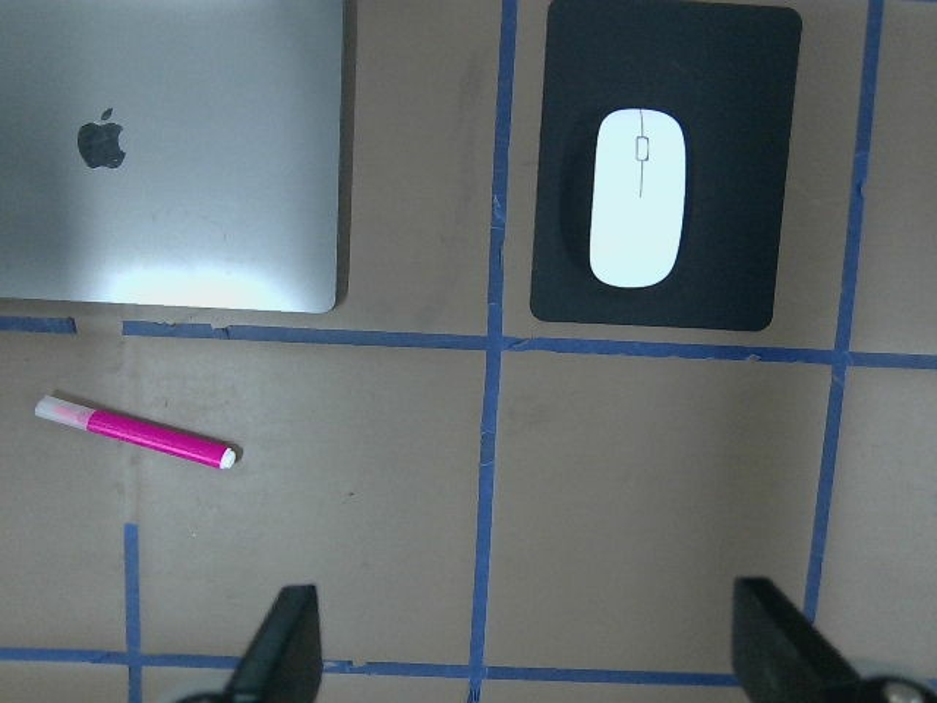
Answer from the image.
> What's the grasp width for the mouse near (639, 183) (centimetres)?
5.7 cm
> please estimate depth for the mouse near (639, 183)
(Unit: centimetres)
42.8 cm
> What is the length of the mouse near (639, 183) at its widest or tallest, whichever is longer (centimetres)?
11.2 cm
